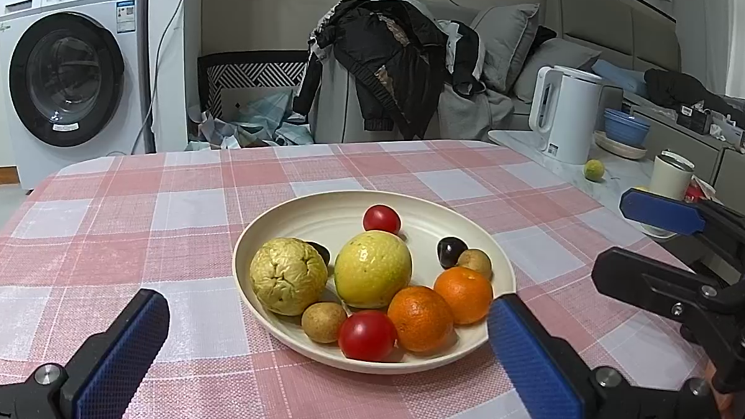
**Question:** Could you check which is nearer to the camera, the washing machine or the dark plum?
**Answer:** The dark plum

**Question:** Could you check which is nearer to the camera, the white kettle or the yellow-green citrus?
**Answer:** The yellow-green citrus

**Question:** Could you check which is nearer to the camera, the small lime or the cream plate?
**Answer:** The cream plate

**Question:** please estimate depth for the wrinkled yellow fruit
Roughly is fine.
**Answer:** 21 cm

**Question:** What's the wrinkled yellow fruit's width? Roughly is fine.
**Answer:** 5 cm

